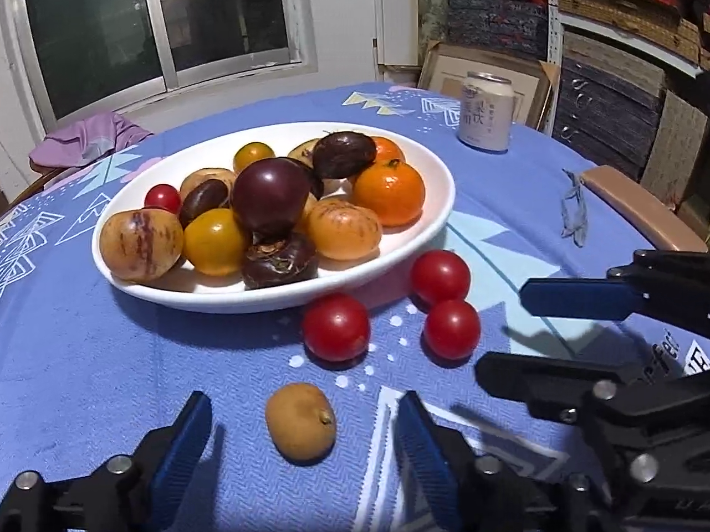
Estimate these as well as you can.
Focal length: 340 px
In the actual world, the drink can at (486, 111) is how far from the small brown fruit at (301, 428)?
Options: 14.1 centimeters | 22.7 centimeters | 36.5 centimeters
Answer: 36.5 centimeters
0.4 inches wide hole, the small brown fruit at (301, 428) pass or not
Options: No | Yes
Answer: No
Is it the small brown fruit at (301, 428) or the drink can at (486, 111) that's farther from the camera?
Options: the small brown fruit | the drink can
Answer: the drink can
